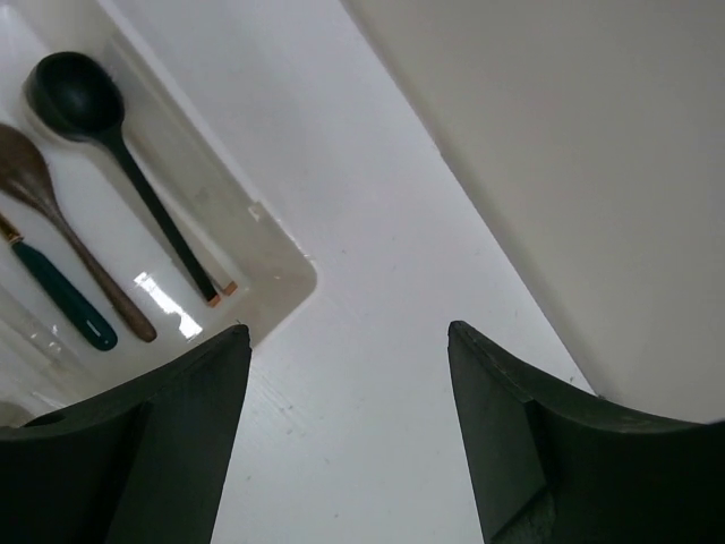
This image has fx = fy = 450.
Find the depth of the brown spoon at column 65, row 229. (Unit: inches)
10.9
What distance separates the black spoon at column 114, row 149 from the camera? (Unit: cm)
26.8
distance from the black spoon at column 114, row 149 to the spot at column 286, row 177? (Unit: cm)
13.6
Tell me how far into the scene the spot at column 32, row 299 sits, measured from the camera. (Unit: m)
0.268
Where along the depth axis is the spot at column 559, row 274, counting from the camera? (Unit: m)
0.497
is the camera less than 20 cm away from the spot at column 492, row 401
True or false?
True.
